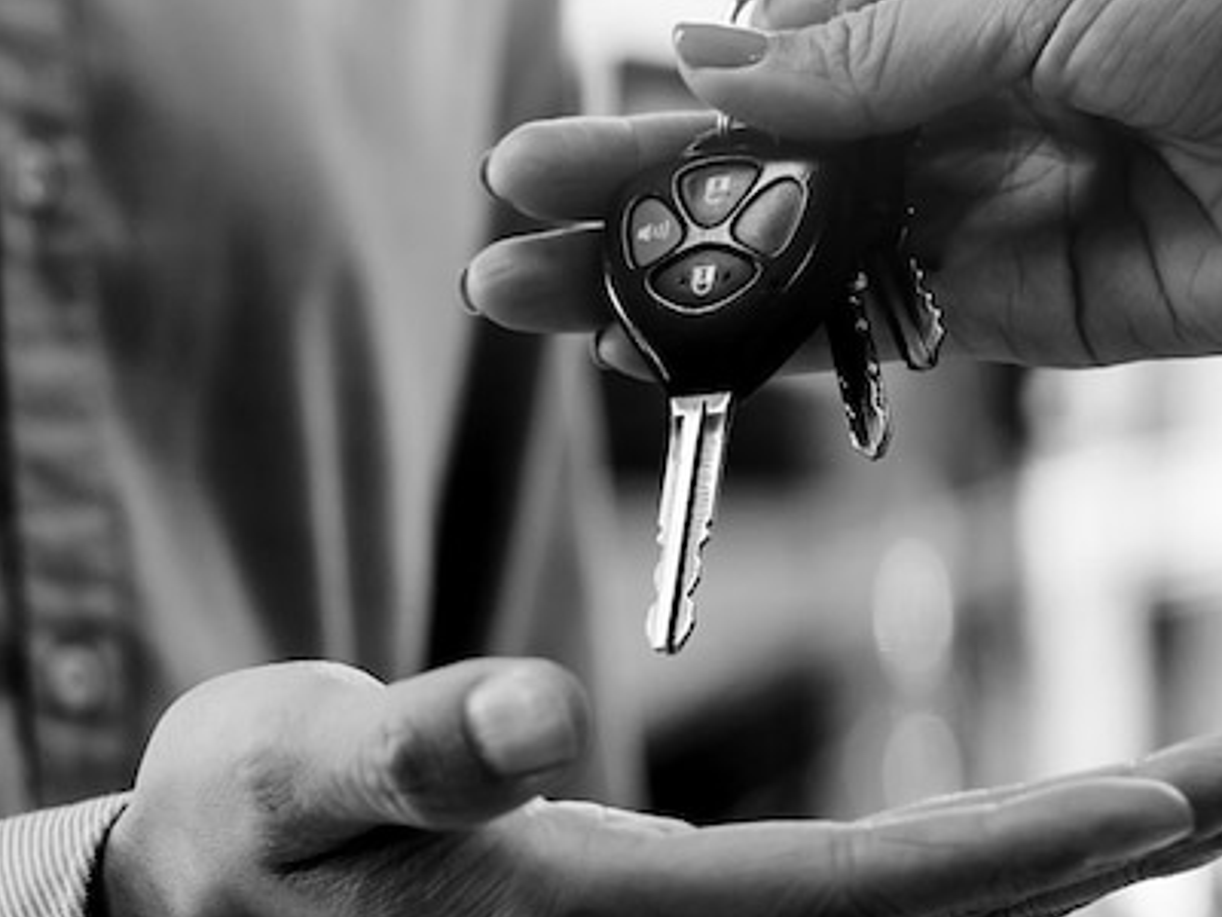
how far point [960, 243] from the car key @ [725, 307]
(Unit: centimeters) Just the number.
9.2

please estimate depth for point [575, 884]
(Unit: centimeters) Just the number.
57.4

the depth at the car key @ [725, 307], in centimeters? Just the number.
69.0

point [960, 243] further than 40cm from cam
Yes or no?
Yes

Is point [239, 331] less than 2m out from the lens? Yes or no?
Yes

